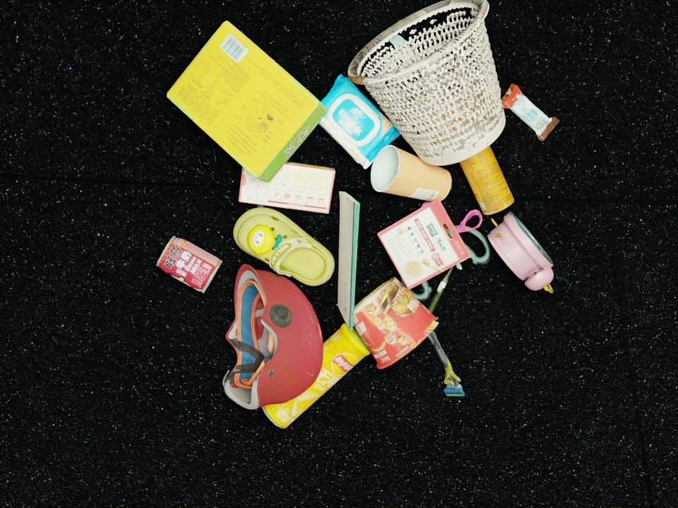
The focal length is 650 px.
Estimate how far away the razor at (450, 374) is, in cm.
120.2
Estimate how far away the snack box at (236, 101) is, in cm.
103.8
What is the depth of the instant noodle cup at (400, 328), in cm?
112.5
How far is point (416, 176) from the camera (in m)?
1.045
